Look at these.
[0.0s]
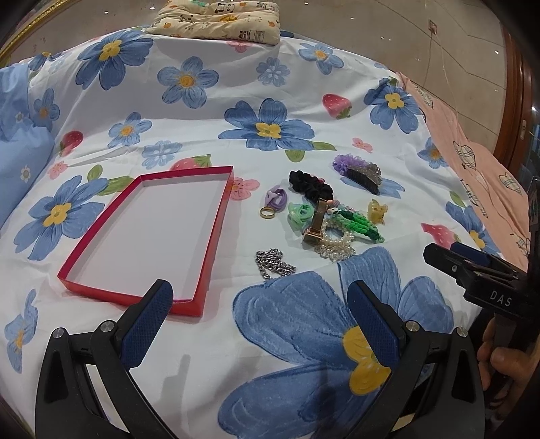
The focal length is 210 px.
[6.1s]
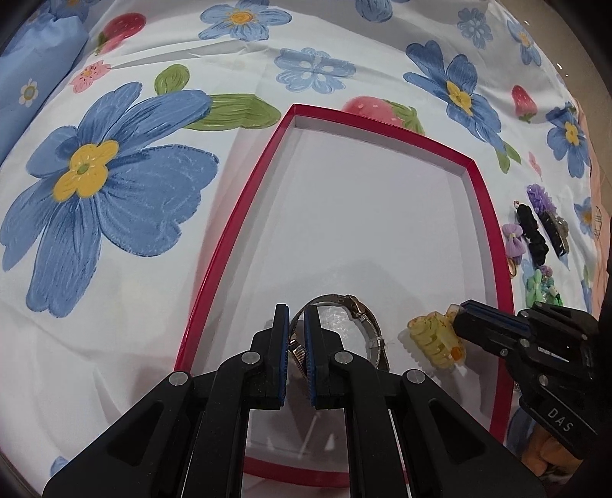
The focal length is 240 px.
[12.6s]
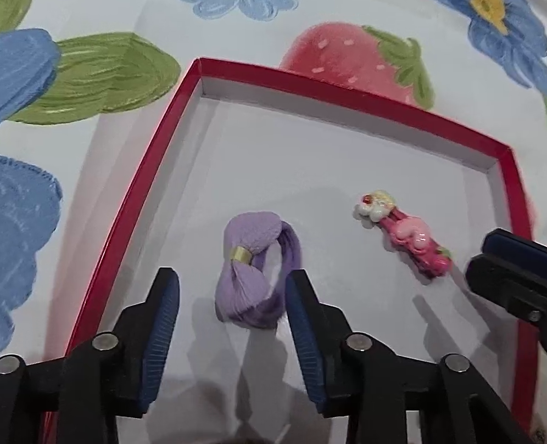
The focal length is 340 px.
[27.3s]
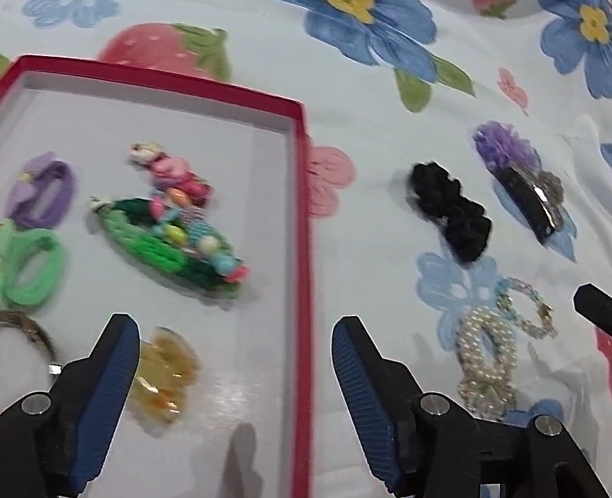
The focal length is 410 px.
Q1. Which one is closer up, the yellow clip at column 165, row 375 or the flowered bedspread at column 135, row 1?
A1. yellow clip

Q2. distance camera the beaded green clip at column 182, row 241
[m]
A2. 0.21

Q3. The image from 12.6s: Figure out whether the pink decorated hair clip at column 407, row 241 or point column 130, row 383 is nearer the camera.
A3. point column 130, row 383

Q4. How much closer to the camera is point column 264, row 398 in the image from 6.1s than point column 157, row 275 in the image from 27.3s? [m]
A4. 0.14

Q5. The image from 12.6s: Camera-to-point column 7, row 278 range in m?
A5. 0.12

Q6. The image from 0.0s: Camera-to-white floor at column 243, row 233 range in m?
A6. 0.29

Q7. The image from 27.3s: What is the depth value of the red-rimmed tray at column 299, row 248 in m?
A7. 0.23

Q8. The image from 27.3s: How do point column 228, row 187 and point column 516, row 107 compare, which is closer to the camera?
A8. point column 228, row 187

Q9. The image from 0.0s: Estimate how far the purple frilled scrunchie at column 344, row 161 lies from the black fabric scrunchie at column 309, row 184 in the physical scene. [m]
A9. 0.16

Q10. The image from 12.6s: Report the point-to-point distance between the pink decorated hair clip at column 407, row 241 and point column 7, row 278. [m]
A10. 0.19

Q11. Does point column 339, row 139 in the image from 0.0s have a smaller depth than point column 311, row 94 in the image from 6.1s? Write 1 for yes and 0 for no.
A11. 0

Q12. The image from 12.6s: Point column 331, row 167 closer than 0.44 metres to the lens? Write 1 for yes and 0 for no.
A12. 1

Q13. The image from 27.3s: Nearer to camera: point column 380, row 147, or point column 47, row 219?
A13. point column 47, row 219

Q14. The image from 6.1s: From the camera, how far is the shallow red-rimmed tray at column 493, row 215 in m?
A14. 0.16

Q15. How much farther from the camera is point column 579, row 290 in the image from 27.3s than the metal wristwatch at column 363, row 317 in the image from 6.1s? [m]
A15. 0.07

